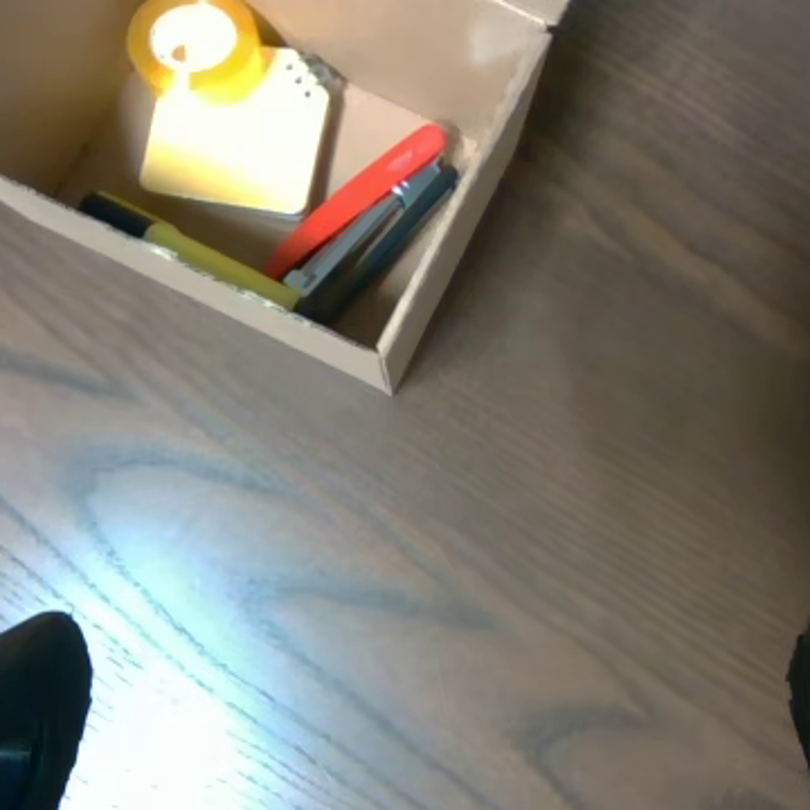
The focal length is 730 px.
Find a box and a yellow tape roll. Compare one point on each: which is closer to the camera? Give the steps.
Box: pixel (16, 97), depth ≈ 29.2 cm
Yellow tape roll: pixel (196, 52), depth ≈ 33.1 cm
Compare the depths: 29.2 < 33.1
Answer: box
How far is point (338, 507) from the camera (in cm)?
33.3
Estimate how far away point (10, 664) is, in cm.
8.0
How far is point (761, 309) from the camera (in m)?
0.350
